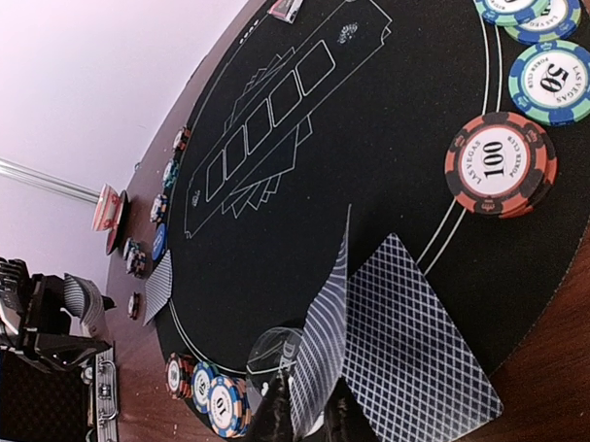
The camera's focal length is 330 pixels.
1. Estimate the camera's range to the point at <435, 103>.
The point at <435, 103> sits about 136 millimetres away.
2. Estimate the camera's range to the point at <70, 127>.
The point at <70, 127> sits about 651 millimetres away.
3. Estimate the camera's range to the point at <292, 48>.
The point at <292, 48> sits about 267 millimetres away.
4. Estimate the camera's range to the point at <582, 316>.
The point at <582, 316> sits about 72 millimetres away.
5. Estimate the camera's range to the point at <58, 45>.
The point at <58, 45> sits about 476 millimetres away.
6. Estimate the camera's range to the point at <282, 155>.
The point at <282, 155> sits about 225 millimetres away.
